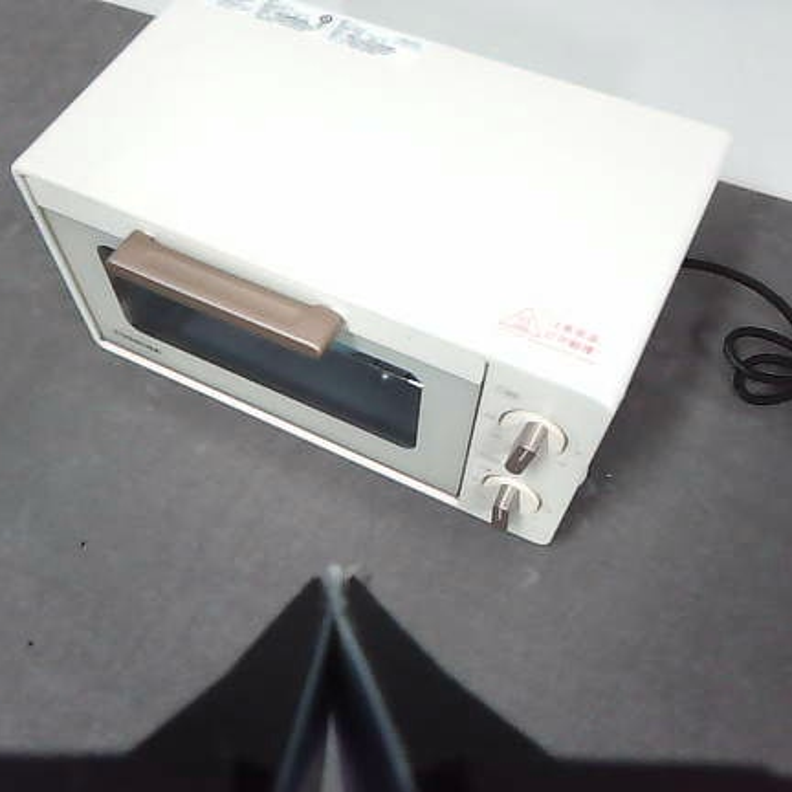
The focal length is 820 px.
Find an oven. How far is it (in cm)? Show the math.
Location: (378, 257)
Opposite edges: (82, 91), (643, 345)
Size in the image = √((643 − 82)² + (345 − 91)²) = 616 px
Actual size ≈ 35.4 cm
Distance from the camera = focal length × actual size / size in the image = 820 × 35.4 / 616 = 47.1 cm
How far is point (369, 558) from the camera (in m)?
0.565
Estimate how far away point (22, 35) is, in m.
0.855
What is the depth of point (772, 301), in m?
0.600
